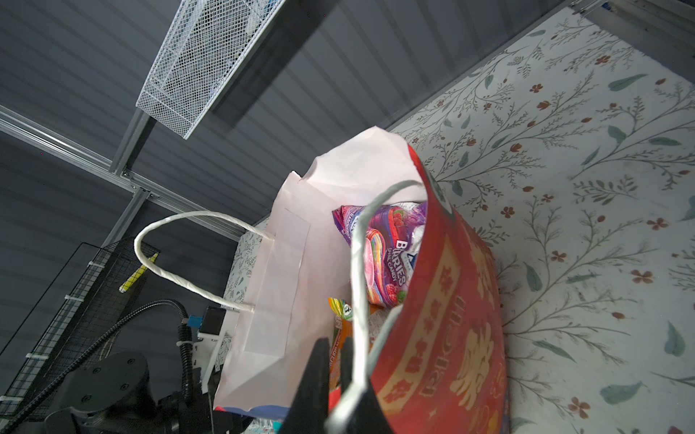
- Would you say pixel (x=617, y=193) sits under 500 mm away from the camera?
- yes
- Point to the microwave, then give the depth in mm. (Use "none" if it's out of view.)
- none
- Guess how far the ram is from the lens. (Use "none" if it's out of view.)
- none
